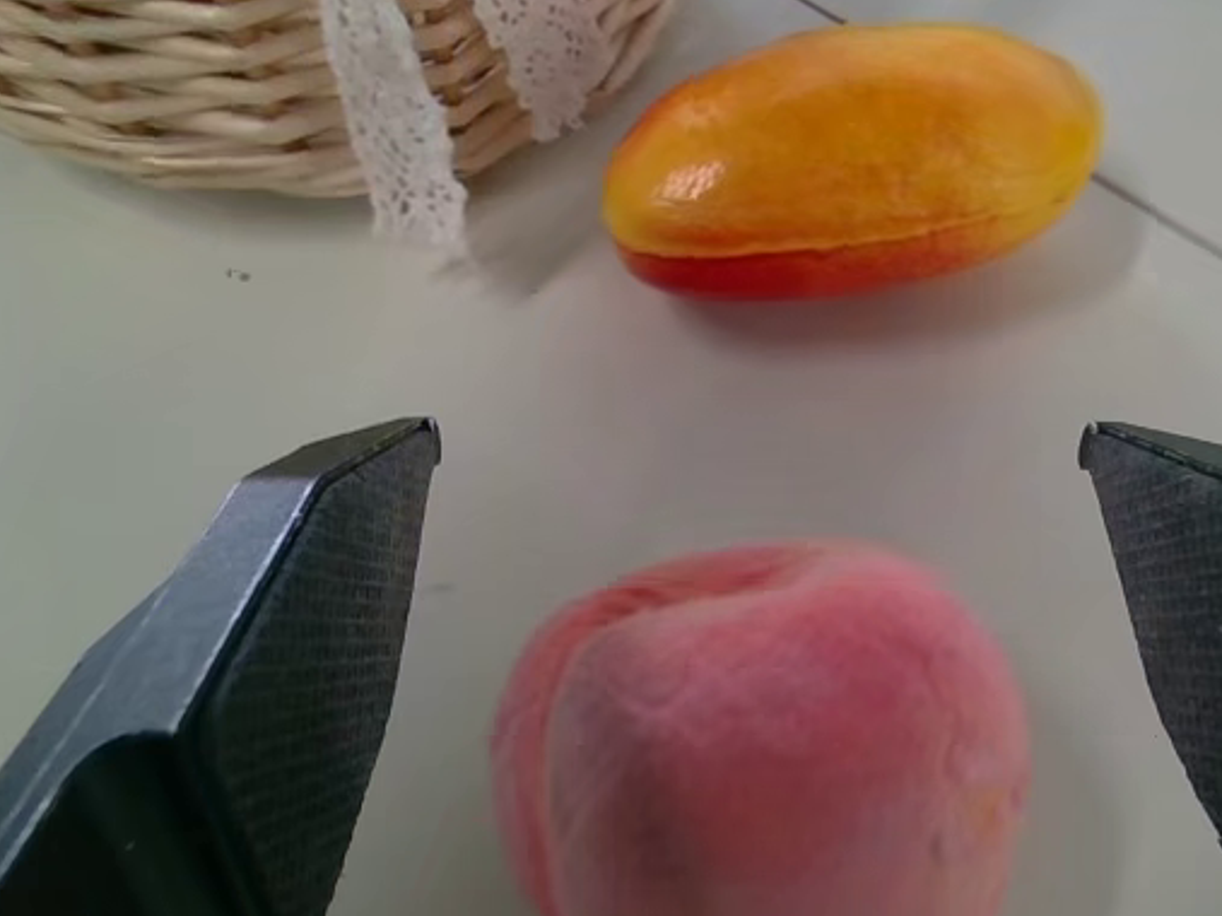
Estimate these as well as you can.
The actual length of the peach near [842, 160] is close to 0.107 m.
